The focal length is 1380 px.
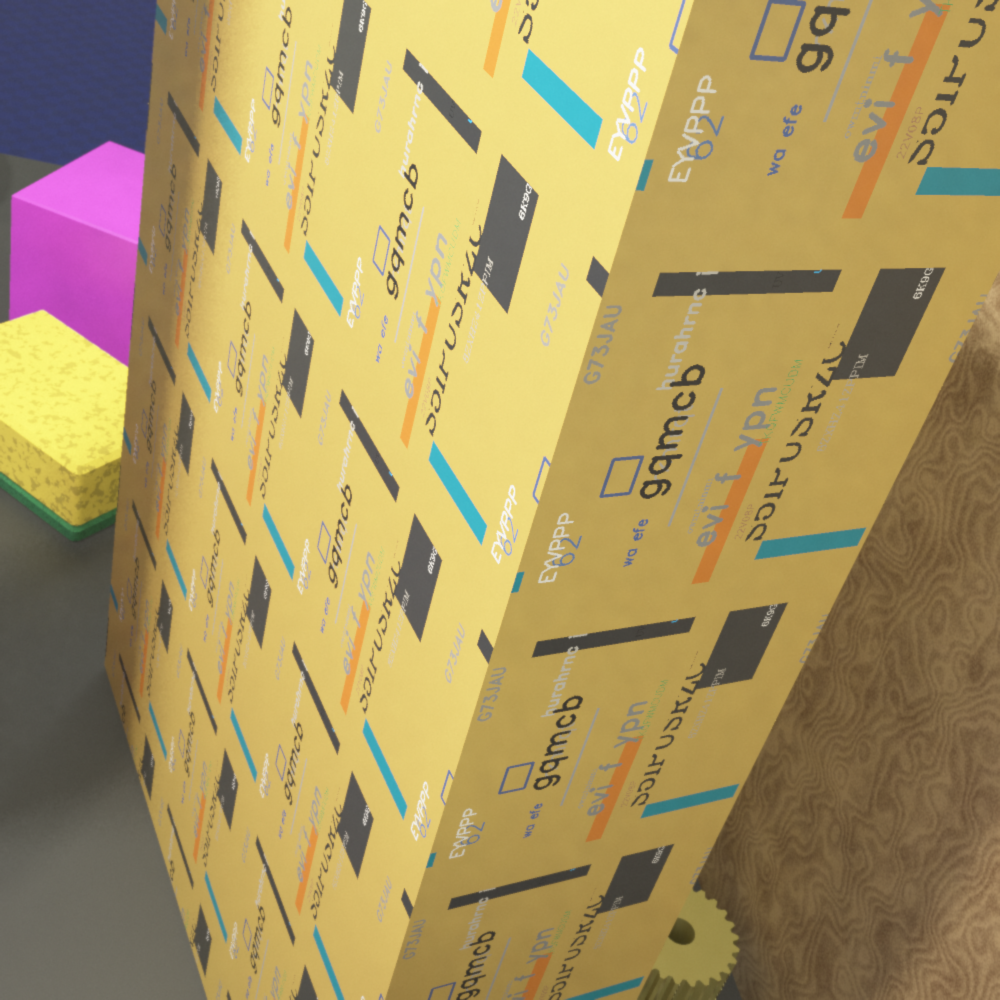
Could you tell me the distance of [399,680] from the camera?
217 mm

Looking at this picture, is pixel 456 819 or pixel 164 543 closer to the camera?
pixel 456 819

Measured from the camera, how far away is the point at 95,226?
1.699 feet

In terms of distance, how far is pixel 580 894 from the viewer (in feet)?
0.788

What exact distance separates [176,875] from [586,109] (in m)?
0.273

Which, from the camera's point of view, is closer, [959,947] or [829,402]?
[829,402]

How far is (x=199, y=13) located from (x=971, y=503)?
0.626 feet

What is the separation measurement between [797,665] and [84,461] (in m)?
0.299

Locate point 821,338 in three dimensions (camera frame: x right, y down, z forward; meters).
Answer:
(0.040, -0.020, 0.174)

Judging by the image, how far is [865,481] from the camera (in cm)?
19.7

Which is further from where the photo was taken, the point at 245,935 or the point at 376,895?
the point at 245,935

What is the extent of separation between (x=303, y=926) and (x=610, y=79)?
0.185 meters

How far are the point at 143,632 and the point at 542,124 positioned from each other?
249 millimetres

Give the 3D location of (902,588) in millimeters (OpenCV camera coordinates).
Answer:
(93, 21, 321)

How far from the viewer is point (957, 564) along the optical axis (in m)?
0.302

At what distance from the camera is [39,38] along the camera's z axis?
7.818 ft

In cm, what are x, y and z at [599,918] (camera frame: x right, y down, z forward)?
(1.8, 7.5, 24.9)

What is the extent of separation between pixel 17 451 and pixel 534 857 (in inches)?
11.93

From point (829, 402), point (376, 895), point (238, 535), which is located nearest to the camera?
point (829, 402)

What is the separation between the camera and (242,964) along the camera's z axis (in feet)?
1.034

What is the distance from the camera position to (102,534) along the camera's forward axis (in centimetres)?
47.6

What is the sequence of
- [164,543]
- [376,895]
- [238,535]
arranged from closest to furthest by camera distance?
[376,895] < [238,535] < [164,543]

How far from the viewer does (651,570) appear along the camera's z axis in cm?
19.0
